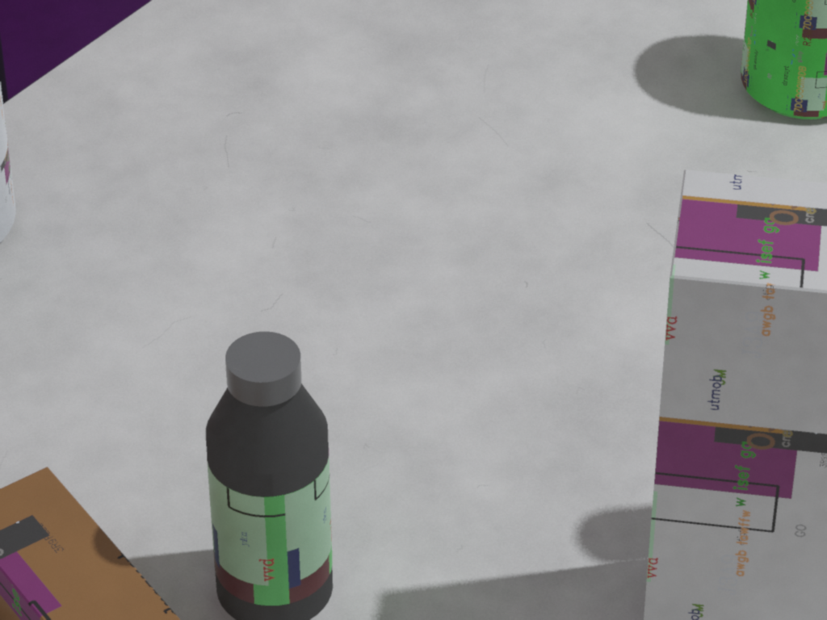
depth at the point at (312, 560) (centimeters) = 117.9
range offset the point at (441, 165) behind the point at (159, 576) (centimeters) = 21.0
range to the point at (723, 466) (centimeters) = 109.6
proximity winner the bottle near (269, 485) vs the point at (191, 360) = bottle near (269, 485)
camera-to-point at (52, 56) distance (centimeters) = 301.1
the point at (682, 224) camera depth (centimeters) = 105.9
3D distance between the point at (441, 165) and the bottle near (269, 485) (centimeters) = 33.1
3D distance between the point at (191, 360) and the point at (312, 560) (centimeters) = 17.5
